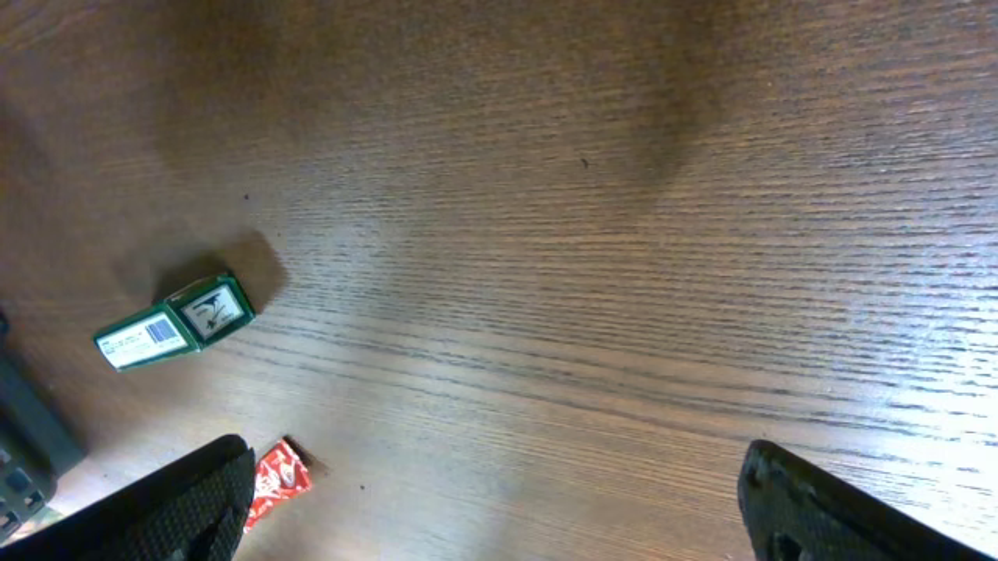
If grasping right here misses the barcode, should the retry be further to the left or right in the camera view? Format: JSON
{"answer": "left"}
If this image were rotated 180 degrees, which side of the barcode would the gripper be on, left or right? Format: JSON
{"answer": "left"}
